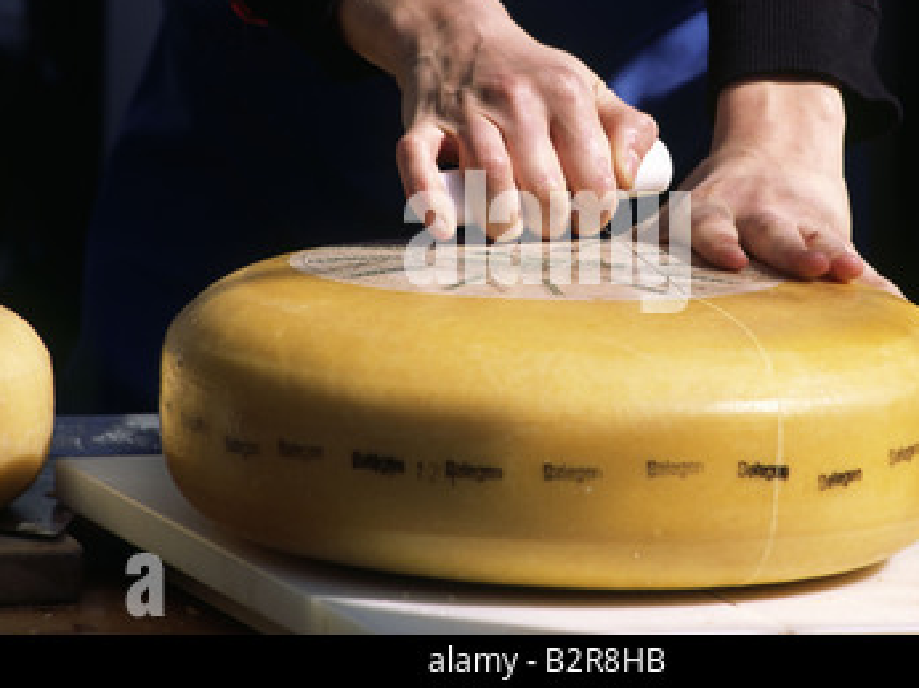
- depth of the yellow cheese wheel at (561, 418) (feet): 3.5
- approx. length of the white handle of tool (feet): 0.4
